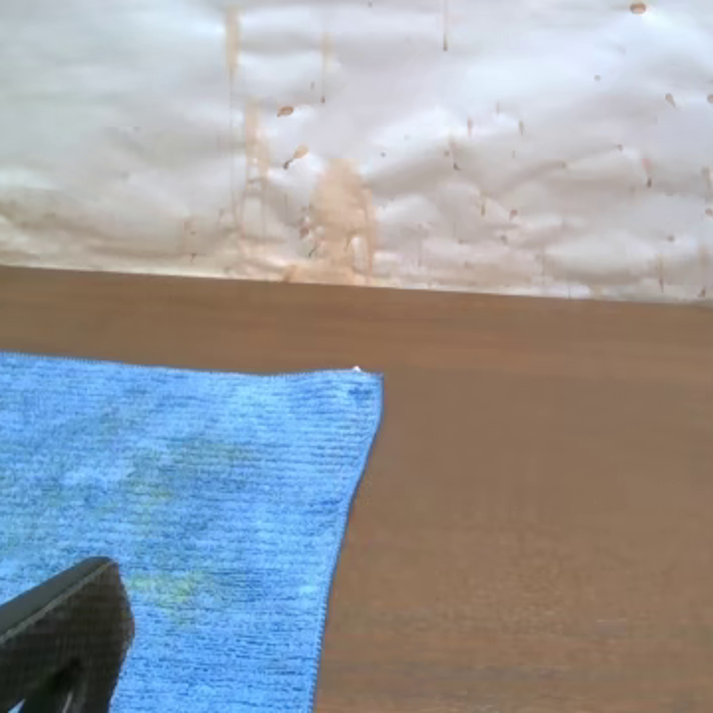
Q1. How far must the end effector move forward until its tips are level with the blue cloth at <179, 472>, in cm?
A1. Roughly 22.6cm.

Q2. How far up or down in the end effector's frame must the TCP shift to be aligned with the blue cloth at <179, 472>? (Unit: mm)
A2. It's 153mm down.

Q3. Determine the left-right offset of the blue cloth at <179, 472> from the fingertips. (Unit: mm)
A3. 158mm to the left, approximately.

